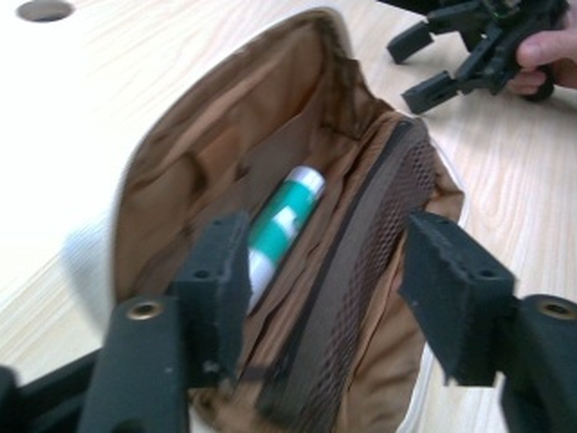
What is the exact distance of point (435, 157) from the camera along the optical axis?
0.832 ft

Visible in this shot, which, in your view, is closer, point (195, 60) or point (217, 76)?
point (217, 76)

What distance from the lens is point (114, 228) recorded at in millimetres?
122

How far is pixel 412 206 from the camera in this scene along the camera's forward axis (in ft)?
0.746

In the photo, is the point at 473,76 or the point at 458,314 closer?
the point at 458,314

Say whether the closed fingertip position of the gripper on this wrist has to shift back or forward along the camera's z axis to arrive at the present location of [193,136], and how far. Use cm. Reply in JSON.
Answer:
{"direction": "forward", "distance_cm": 3.4}

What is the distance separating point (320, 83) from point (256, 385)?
17.4 centimetres

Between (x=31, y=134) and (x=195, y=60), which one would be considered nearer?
(x=31, y=134)

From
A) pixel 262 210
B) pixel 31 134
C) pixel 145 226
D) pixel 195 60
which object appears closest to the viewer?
pixel 145 226

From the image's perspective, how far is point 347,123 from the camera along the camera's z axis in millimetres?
277

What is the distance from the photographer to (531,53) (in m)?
0.286

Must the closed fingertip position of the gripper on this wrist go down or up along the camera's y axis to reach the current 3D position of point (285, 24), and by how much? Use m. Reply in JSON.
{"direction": "up", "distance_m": 0.101}

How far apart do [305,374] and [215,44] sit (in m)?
0.332

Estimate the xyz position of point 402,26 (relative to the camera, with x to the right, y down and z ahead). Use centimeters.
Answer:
(13.1, -21.8, 44.7)

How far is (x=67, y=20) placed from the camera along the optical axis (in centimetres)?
37.7

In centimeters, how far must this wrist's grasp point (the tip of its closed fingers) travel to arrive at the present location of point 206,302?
4.8

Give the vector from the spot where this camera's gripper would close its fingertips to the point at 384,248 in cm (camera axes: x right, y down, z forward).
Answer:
(3.9, 0.9, 8.6)

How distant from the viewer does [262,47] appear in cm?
17.8

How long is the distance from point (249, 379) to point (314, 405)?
0.027 meters

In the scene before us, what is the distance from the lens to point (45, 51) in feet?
1.120

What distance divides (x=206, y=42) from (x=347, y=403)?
0.342 metres

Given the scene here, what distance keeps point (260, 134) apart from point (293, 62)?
42 millimetres

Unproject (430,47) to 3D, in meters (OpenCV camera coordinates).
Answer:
(0.153, -0.182, 0.420)

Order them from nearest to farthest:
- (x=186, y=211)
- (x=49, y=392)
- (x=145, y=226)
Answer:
(x=49, y=392), (x=145, y=226), (x=186, y=211)

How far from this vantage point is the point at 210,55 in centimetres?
36.6

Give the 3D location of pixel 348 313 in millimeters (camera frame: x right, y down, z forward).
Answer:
(26, 41, 168)

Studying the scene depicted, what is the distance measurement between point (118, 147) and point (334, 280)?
0.641 feet
